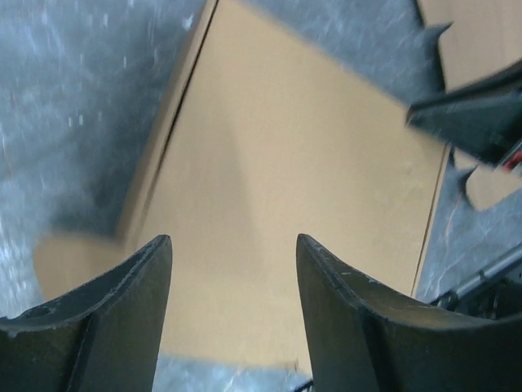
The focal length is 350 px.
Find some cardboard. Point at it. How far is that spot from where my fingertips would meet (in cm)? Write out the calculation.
Where the fingertips would meet: pixel (232, 241), depth ≈ 14.9 cm
Cardboard: pixel (285, 155), depth ≈ 25.8 cm
Forward = object depth − fingertip depth = 25.8 − 14.9 = 10.9 cm
Right of the fingertips ≈ 3.8 cm
Down from the fingertips ≈ -4.9 cm
Straight-line distance = √(forward² + right² + down²) = √(10.9² + 3.8² + (-4.9)²) = 12.5 cm
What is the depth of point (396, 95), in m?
0.389
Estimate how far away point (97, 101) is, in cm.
25.8
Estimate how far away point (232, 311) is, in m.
0.241
